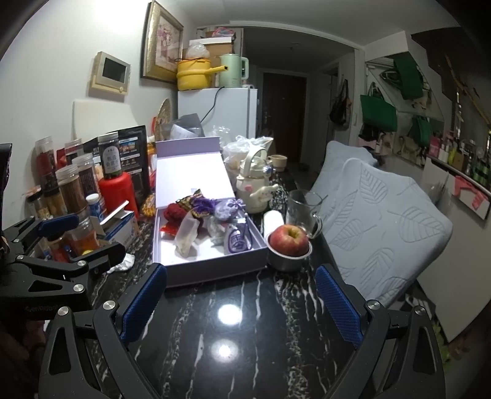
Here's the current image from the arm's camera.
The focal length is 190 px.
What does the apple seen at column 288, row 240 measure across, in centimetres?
~7.9 cm.
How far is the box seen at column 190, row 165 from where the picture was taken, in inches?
~23.1 in.
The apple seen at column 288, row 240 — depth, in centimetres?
~34.0 cm.
